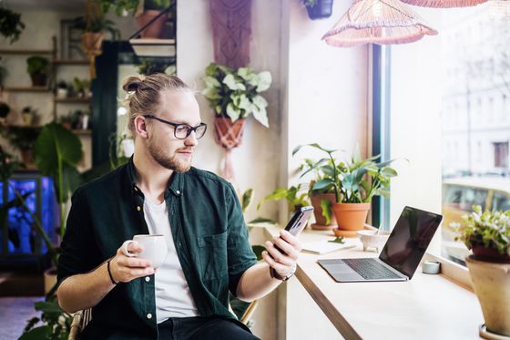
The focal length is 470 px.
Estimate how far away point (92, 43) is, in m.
3.818
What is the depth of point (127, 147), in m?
2.648
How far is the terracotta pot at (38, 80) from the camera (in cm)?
535.9
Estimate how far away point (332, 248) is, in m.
2.043
